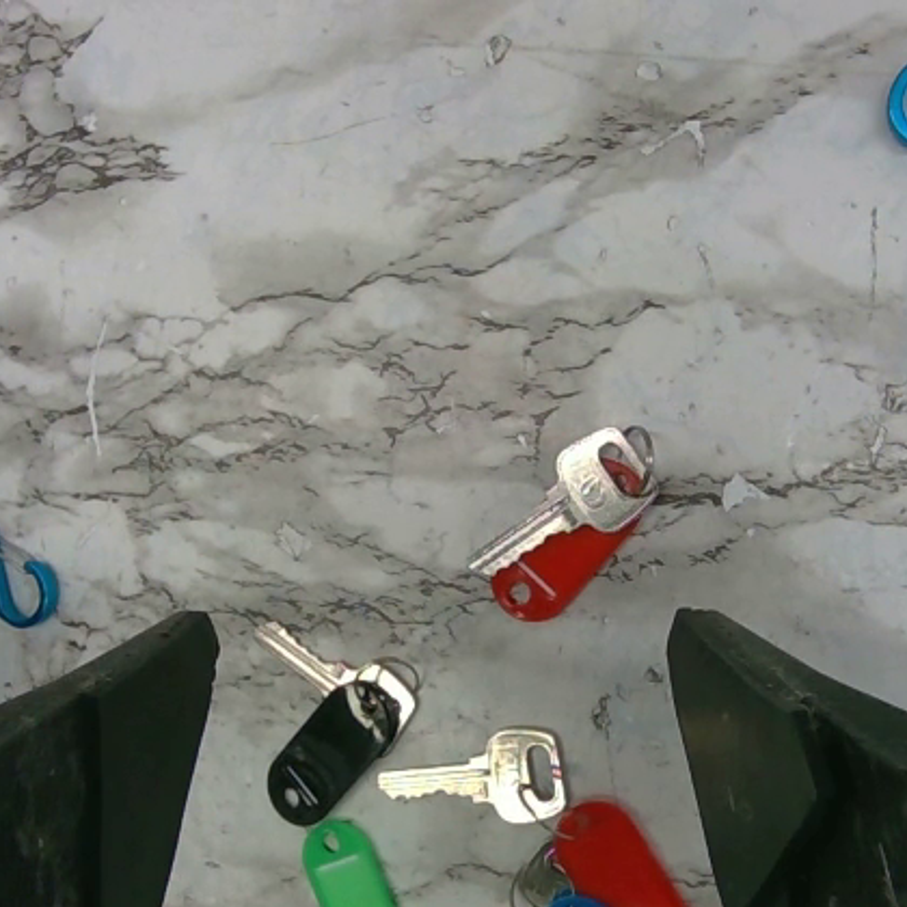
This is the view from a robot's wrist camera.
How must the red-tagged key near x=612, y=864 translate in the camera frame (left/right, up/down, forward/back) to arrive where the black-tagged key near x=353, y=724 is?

0.068 m left, 0.031 m up, 0.019 m forward

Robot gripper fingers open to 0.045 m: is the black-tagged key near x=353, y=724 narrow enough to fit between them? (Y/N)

Y

